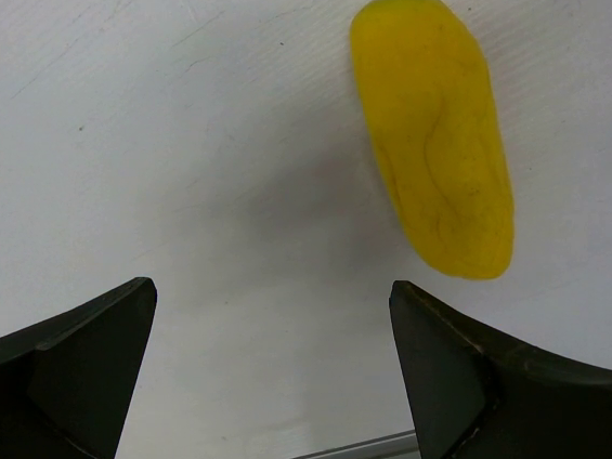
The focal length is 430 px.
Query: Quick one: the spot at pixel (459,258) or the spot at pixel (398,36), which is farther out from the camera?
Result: spot at pixel (459,258)
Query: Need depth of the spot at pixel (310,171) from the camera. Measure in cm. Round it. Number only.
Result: 21
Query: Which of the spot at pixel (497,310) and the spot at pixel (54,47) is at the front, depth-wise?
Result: spot at pixel (54,47)
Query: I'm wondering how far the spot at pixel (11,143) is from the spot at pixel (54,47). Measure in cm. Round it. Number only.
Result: 6
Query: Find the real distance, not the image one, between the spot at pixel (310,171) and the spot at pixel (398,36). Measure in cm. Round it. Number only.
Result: 7
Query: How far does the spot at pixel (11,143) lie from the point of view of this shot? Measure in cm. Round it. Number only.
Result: 21
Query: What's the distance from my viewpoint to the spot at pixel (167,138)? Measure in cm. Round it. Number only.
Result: 20
